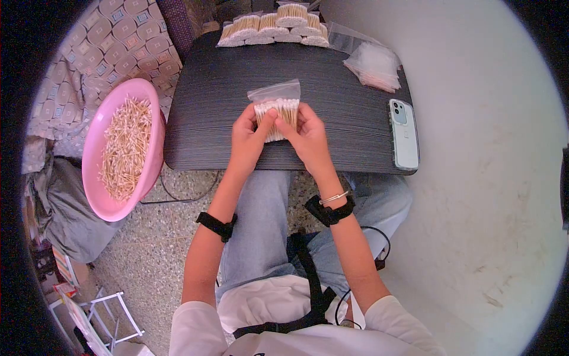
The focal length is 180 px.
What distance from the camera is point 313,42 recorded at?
12.57 inches

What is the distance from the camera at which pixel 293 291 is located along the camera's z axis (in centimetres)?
36.3

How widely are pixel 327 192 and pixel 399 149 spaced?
0.665 ft

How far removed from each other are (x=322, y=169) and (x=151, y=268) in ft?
3.54

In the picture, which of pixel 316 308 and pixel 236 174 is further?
pixel 316 308

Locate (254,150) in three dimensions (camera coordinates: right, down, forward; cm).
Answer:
(-6.7, -6.0, 27.3)

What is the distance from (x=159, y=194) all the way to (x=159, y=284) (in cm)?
53.4

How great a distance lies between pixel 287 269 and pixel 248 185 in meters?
0.23

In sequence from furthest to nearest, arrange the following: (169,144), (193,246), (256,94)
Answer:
(169,144) → (193,246) → (256,94)

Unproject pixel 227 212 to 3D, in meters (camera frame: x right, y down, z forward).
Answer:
(-0.117, 0.040, 0.284)

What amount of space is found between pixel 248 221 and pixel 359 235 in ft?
0.71

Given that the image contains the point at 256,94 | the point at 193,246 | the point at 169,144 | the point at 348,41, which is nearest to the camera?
the point at 256,94

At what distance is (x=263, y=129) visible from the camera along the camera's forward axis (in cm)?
26.4

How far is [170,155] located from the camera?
12.17 inches

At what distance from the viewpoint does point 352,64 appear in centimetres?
34.0

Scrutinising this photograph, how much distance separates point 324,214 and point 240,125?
21.6cm

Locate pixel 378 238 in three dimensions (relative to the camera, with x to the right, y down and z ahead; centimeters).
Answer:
(20.6, 12.8, 42.2)

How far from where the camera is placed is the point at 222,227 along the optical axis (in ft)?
0.94

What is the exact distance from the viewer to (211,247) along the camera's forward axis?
0.873ft

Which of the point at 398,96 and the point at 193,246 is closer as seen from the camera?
the point at 193,246

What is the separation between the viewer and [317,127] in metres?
0.28

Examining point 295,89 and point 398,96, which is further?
point 398,96

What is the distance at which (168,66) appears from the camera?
328mm
